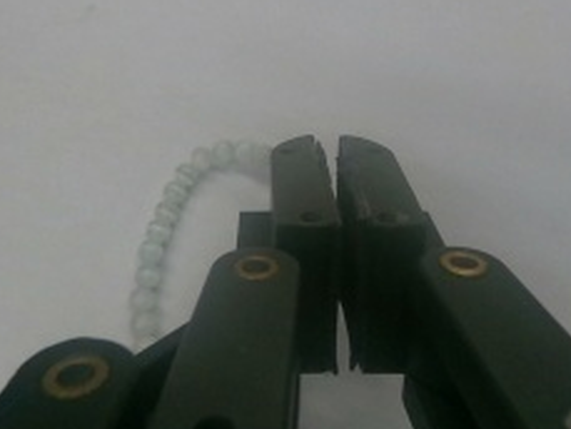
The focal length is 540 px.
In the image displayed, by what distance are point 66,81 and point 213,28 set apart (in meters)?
0.048

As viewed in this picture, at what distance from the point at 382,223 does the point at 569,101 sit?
0.101 metres

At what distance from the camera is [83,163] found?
0.150m

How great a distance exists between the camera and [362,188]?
0.293ft

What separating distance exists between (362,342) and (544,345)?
3.1 cm

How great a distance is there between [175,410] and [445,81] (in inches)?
5.12

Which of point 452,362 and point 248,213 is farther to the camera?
point 248,213

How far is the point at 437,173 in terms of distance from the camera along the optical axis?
0.465ft

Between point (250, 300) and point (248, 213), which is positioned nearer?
point (250, 300)

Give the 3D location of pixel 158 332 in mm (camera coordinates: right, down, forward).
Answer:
(-30, 27, 128)

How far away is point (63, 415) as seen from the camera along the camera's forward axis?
5.4 centimetres

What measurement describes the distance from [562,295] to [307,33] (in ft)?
0.337

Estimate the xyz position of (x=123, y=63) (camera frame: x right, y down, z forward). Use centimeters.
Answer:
(-5.0, -4.7, 16.5)

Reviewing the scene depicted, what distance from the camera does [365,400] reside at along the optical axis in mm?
118

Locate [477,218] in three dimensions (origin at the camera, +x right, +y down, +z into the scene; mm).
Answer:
(48, 1, 136)

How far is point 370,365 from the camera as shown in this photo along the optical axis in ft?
0.282

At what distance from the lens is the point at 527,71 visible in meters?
0.155

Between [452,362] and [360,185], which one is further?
[360,185]

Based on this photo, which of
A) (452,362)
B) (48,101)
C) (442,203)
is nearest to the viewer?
(452,362)

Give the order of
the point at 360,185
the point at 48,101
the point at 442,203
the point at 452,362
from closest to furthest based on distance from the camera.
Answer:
1. the point at 452,362
2. the point at 360,185
3. the point at 442,203
4. the point at 48,101

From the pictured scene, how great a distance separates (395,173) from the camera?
0.094 m

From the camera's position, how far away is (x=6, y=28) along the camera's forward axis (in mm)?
176
